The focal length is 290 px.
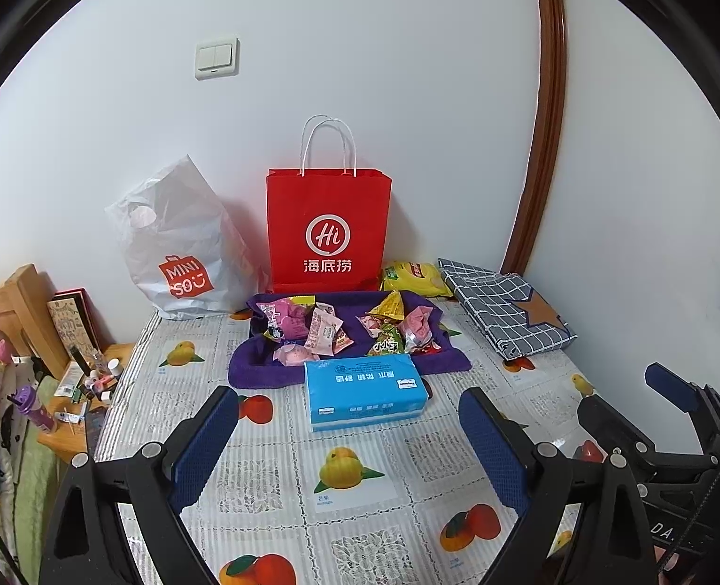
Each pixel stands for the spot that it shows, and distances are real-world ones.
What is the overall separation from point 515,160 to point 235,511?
92.5cm

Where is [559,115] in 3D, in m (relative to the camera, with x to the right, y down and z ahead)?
(0.532, -0.480, 0.523)

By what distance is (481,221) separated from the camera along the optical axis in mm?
735

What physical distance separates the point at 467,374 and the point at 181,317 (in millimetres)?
565

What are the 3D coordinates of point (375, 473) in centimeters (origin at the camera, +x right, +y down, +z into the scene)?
(2.1, 21.8, 30.2)

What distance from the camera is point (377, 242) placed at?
568mm

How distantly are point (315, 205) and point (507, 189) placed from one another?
540 mm

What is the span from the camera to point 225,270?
1.605 ft

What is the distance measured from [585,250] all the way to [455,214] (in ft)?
1.17

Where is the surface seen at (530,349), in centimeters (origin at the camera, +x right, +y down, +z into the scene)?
(34.2, 10.9, 49.8)

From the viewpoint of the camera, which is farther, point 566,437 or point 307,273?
point 307,273

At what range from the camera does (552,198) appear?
636 millimetres

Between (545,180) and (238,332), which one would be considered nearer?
(238,332)

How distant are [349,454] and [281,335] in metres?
0.24

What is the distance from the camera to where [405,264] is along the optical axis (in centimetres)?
69.9

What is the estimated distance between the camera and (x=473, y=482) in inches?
11.27

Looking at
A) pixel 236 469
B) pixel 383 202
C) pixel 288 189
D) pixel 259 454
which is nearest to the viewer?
pixel 236 469

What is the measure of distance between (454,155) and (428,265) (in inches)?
11.38

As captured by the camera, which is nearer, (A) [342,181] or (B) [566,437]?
(B) [566,437]

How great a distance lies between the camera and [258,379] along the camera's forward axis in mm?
391

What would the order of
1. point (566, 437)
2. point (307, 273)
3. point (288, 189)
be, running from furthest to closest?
point (307, 273), point (288, 189), point (566, 437)

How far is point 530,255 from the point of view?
755 mm

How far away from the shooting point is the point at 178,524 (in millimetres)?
38
